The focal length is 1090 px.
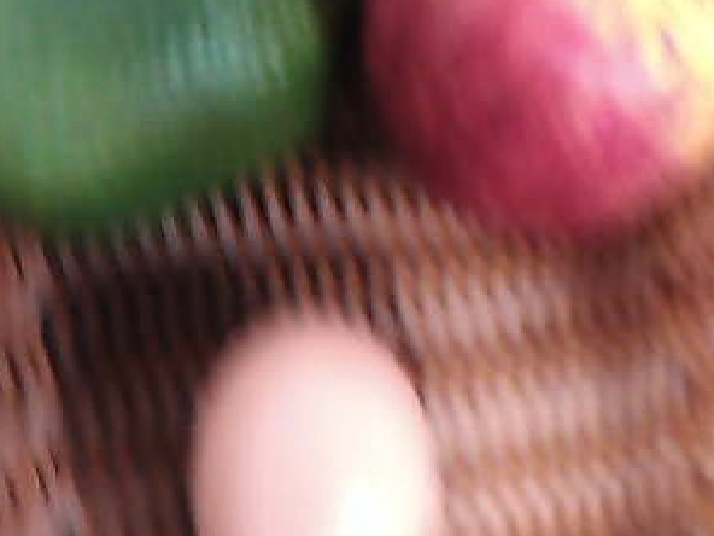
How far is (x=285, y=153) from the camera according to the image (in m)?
0.210

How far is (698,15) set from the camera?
6.79 inches

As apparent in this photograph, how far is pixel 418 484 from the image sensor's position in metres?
0.192

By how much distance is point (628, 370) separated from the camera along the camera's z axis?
0.232 m

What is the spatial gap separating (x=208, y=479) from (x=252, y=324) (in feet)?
0.139

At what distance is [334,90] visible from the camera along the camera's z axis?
0.207 meters

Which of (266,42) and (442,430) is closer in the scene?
(266,42)

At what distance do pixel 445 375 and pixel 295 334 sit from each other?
0.043m

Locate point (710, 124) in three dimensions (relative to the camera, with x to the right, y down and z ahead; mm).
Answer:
(60, -24, 183)

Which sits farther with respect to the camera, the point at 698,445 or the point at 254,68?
the point at 698,445

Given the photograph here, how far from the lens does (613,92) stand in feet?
0.562

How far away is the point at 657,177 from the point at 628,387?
61 millimetres

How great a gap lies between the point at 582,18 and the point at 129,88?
2.87 inches

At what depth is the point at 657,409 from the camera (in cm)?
23.1

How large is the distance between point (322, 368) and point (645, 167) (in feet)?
0.216

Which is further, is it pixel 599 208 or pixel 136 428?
pixel 136 428

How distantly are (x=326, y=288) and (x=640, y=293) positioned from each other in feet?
0.224

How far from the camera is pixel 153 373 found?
0.746 feet

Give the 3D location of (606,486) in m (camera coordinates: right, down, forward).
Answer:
(0.053, 0.047, 0.227)

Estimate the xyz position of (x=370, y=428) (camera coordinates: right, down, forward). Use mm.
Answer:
(2, 28, 191)

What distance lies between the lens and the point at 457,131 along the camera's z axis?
0.184 meters
